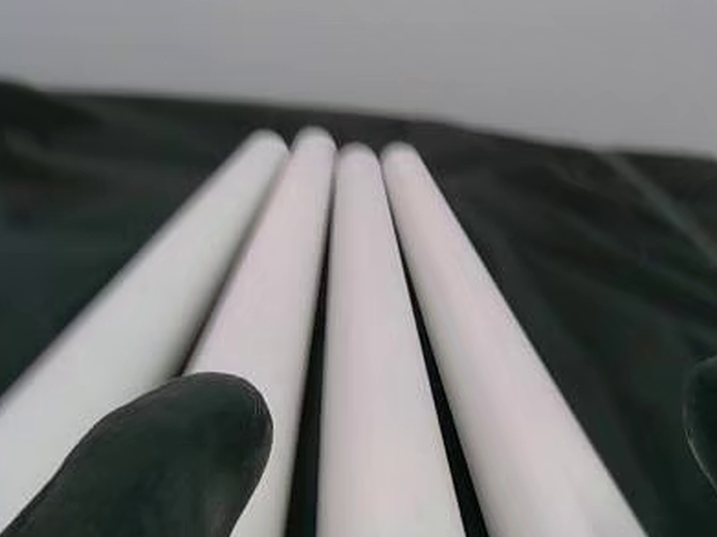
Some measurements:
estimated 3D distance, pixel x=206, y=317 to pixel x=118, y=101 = 0.276 meters.
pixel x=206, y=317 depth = 0.254 meters.
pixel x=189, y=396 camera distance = 0.087 meters.
